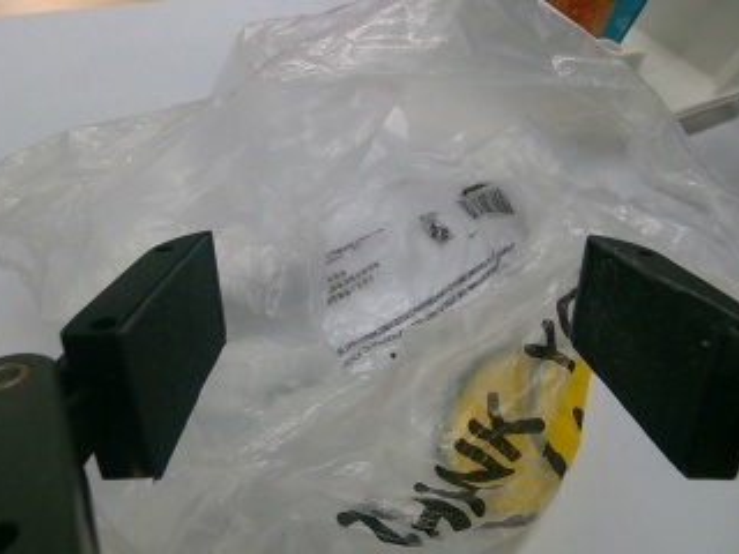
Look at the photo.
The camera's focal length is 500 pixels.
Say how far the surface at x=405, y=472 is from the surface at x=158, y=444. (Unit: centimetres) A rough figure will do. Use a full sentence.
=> Going straight from the surface at x=405, y=472 to the surface at x=158, y=444 covers 15 centimetres.
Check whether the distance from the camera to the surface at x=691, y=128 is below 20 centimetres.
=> No.
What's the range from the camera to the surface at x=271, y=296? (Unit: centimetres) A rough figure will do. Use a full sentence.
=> The depth of the surface at x=271, y=296 is 24 centimetres.
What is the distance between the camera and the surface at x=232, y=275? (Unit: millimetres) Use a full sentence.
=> The camera is separated from the surface at x=232, y=275 by 237 millimetres.
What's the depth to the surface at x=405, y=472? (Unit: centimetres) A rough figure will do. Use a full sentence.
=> The camera is separated from the surface at x=405, y=472 by 21 centimetres.
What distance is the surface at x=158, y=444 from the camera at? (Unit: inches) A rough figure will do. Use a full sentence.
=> The distance between the lens and the surface at x=158, y=444 is 3 inches.
